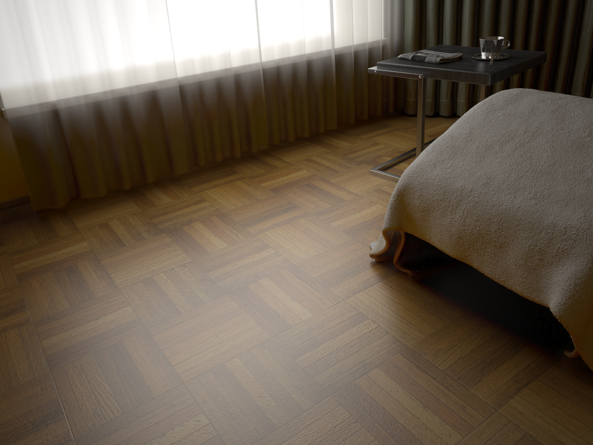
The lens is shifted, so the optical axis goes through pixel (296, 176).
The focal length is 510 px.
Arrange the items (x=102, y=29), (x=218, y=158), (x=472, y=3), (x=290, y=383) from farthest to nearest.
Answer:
(x=472, y=3), (x=218, y=158), (x=102, y=29), (x=290, y=383)

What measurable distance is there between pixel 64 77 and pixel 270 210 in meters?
0.99

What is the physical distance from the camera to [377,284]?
5.21 feet

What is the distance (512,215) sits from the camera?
4.03 feet

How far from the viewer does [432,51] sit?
7.37 feet

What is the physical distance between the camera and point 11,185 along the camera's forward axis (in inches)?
84.4

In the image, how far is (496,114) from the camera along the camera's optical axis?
1.52 meters

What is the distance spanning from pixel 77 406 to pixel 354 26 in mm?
2322

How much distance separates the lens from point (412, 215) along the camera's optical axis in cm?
147

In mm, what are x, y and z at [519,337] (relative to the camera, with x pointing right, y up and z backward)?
(579, -419, -1330)

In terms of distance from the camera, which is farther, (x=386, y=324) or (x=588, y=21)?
(x=588, y=21)

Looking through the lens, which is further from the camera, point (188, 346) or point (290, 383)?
point (188, 346)

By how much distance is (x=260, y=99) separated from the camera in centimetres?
261

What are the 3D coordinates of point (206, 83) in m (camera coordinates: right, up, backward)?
(-0.43, 0.44, -2.42)

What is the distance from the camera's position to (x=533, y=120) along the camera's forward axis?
56.8 inches

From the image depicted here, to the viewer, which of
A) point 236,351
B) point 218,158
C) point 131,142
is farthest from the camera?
point 218,158

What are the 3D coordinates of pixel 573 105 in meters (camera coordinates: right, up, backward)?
(0.79, 0.20, -1.45)

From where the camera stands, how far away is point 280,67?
266cm

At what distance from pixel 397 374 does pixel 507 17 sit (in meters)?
2.30

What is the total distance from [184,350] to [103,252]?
68 centimetres

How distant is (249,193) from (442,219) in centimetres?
109

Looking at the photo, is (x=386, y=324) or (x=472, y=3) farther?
(x=472, y=3)

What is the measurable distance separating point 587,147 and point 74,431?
139 cm
